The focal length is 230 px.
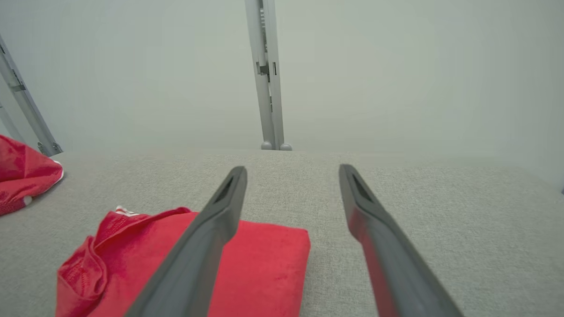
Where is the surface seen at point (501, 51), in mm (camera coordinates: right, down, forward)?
(562, -274, 555)

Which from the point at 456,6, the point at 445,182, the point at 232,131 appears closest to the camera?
the point at 445,182

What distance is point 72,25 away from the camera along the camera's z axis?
749 mm

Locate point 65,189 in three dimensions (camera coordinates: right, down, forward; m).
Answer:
(-0.379, 0.054, 0.396)

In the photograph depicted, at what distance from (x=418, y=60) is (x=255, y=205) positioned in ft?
1.940

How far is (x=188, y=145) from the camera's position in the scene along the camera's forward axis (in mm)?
902

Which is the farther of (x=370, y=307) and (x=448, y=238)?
(x=448, y=238)

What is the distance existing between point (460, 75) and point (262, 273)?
0.719 meters

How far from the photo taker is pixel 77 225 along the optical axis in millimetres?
312

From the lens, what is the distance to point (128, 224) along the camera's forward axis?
0.239m

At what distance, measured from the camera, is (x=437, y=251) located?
0.798ft

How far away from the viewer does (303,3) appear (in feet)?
1.937

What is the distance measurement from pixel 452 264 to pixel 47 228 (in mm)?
507

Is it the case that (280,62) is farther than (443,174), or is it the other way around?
(280,62)

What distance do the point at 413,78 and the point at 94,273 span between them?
2.477 ft

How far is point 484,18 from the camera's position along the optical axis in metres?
0.528

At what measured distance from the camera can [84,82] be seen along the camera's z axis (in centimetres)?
85.5

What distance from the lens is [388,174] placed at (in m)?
0.374

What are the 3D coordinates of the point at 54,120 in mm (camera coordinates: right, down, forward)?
(-998, -165, 981)

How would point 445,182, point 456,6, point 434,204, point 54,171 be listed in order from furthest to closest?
point 456,6 > point 54,171 > point 445,182 > point 434,204

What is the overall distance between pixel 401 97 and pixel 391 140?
0.137m

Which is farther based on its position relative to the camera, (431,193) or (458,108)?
(458,108)

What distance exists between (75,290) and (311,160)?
35.1cm
